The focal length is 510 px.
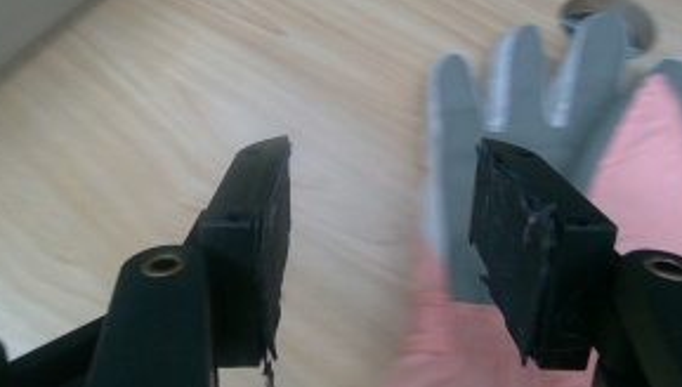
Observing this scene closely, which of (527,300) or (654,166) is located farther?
(654,166)

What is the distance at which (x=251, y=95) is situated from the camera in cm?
25.7

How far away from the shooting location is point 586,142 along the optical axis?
19.9 cm

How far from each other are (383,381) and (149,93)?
177 mm

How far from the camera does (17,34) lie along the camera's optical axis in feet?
0.83

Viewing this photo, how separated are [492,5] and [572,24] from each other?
0.143 feet

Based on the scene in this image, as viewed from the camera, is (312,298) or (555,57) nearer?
(312,298)

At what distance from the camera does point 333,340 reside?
8.12 inches

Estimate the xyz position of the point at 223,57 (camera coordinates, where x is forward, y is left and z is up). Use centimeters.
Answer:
(26.7, 6.3, 7.2)

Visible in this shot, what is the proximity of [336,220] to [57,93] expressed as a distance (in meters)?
0.16

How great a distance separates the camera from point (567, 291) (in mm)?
75

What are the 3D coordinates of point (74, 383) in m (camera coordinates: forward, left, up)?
(0.062, 0.032, -0.023)

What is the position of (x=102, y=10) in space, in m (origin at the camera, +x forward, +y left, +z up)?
(0.283, 0.136, 0.104)

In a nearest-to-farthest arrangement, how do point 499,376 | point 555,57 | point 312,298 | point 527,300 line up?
1. point 527,300
2. point 499,376
3. point 312,298
4. point 555,57

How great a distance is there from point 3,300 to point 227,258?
0.631ft

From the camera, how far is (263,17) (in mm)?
278

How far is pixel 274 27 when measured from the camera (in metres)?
0.28

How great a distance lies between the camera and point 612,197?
17.5cm

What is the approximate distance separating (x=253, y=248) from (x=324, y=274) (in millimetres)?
146

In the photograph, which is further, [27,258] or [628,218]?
[27,258]

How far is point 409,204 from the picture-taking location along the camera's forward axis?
0.756 ft

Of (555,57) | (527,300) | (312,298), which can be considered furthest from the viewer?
(555,57)
